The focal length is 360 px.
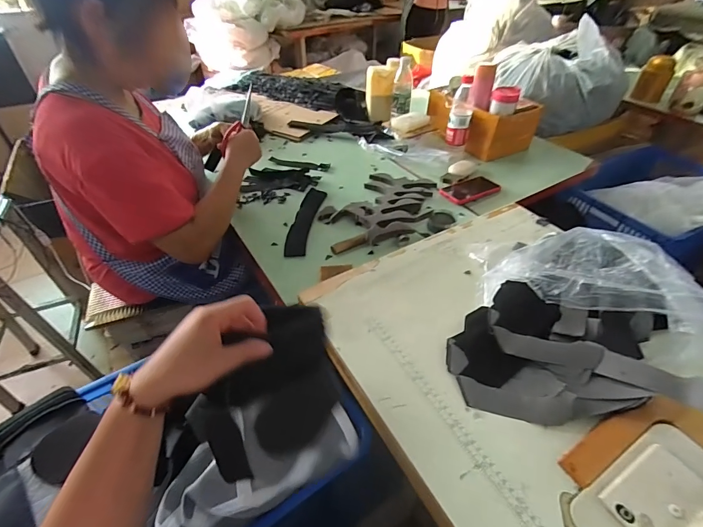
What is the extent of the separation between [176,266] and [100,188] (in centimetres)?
24.2

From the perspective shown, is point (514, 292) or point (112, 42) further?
point (112, 42)

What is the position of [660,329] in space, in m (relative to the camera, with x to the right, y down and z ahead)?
(0.455, 0.098, 0.535)

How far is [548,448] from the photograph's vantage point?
1.476ft

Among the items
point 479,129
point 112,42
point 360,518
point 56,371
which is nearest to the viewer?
point 112,42

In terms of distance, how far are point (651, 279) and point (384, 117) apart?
100.3 cm

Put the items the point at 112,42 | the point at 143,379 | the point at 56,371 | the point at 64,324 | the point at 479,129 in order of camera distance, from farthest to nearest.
1. the point at 64,324
2. the point at 56,371
3. the point at 479,129
4. the point at 112,42
5. the point at 143,379

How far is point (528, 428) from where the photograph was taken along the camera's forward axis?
0.46 meters

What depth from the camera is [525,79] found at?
1328mm

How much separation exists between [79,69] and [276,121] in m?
0.71

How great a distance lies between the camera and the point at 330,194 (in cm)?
96.6

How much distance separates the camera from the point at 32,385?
1.20 m

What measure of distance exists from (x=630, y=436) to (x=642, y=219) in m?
1.00

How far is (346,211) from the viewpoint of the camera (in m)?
0.88

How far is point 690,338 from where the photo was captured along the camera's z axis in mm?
467

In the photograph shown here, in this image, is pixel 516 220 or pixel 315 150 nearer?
pixel 516 220

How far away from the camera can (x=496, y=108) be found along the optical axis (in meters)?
1.05

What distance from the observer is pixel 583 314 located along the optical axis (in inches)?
21.92

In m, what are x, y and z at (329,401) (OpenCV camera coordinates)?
(-0.029, 0.188, 0.485)

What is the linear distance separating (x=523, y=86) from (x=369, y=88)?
57.9cm

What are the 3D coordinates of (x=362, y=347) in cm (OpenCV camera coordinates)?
(1.6, 12.6, 54.0)

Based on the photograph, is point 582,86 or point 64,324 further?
point 64,324

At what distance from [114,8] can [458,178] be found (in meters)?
0.86
